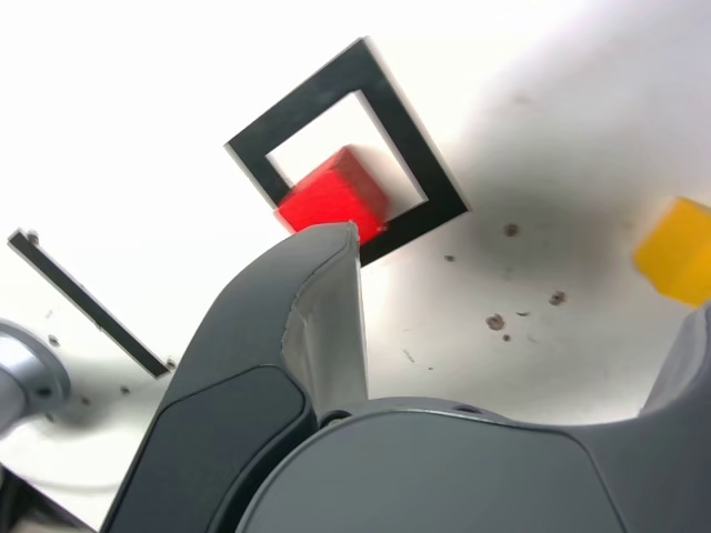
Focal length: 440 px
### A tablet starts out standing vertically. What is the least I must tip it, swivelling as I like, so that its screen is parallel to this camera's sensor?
Around 59°.

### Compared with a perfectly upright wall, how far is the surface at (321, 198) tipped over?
Around 87°.

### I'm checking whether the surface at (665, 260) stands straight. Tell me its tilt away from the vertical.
Around 4°.

